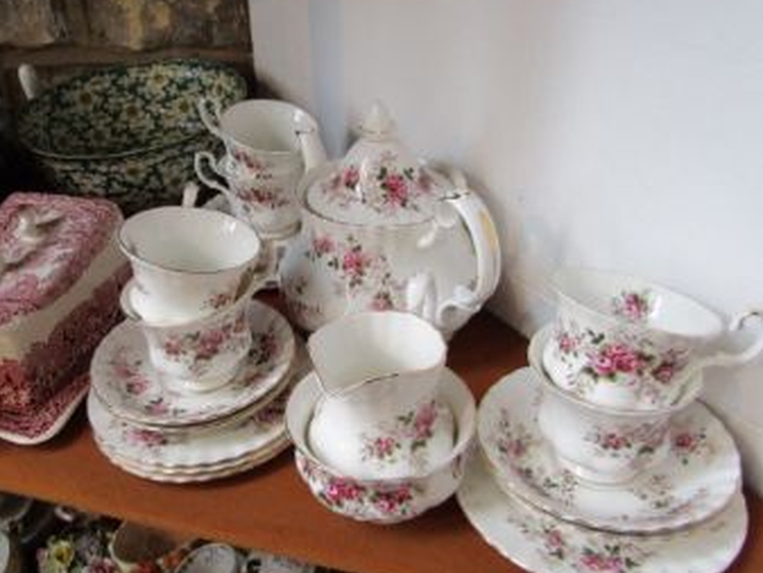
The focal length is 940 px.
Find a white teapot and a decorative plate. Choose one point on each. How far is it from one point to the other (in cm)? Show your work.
White teapot: pixel (388, 238), depth ≈ 62.4 cm
Decorative plate: pixel (598, 546), depth ≈ 53.8 cm
Difference in the image plane ≈ 20.9 cm
Depth difference = 62.4 - 53.8 = 8.6 cm
Straight-line distance = sqrt(difference in the image plane^2 + depth difference^2) = sqrt(20.9^2 + 8.6^2) = 22.6 cm
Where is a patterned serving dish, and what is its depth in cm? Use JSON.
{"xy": [127, 130], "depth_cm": 92.9}
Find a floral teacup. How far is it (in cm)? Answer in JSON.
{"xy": [637, 340], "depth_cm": 52.3}
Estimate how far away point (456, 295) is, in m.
0.629
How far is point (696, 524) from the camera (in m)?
0.536
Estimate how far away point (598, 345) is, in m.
0.535
